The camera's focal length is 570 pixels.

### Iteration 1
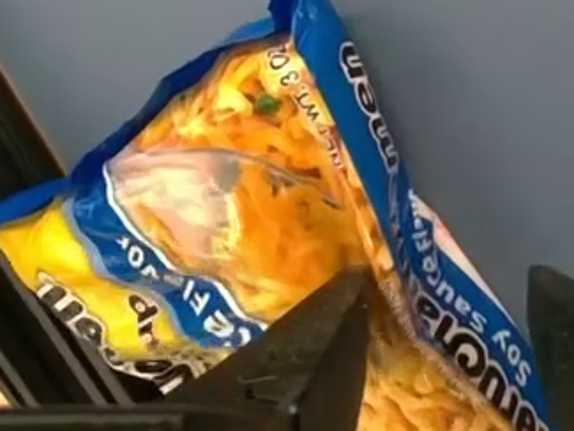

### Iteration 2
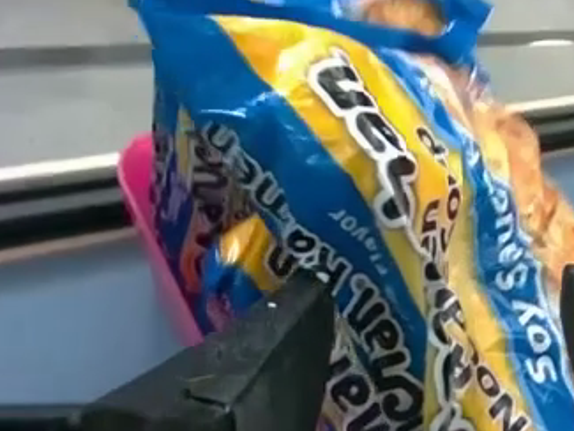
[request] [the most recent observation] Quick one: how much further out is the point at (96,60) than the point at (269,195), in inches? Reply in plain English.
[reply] 54.8 inches farther.
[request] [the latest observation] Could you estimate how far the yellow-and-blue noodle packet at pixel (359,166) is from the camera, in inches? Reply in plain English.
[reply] Its depth is about 4.6 inches.
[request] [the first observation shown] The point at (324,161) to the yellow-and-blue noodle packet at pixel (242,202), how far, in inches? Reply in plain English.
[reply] Just about 0.7 inches.
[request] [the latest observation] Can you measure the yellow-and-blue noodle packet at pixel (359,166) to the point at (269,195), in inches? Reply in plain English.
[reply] Roughly 0.9 inches in a straight line.
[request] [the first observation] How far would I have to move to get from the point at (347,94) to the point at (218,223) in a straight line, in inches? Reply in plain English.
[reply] Estimated: 1.3 inches.
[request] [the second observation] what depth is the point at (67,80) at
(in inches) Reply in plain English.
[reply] About 58.0 inches from the camera.
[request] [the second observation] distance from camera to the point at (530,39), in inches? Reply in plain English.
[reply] That's 73.2 inches.
